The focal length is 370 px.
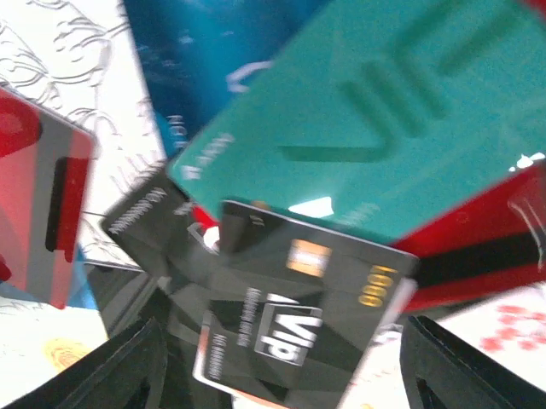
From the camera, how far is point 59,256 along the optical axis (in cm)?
13.5

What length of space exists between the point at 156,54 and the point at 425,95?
0.06 meters

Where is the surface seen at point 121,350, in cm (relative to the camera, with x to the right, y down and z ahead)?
(-3.1, 3.0, 7.5)

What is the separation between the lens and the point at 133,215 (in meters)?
0.12

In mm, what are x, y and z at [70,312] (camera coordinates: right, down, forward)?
(-84, 45, 151)

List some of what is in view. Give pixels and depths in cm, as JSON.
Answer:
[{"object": "black card", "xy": [300, 298], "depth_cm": 11.4}]

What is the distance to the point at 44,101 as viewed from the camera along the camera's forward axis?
0.345 feet

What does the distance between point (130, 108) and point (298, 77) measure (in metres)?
0.05

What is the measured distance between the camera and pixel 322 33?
78mm

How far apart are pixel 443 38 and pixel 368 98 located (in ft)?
0.06

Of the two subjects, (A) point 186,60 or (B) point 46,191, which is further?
(B) point 46,191

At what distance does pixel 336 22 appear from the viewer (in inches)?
3.01

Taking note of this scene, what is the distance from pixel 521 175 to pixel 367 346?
0.224 feet

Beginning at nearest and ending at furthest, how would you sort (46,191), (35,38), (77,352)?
(35,38)
(46,191)
(77,352)

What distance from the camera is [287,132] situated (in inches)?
3.54

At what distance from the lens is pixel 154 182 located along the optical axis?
0.357ft

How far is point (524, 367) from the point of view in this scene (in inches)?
4.25

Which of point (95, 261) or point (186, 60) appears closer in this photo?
point (186, 60)
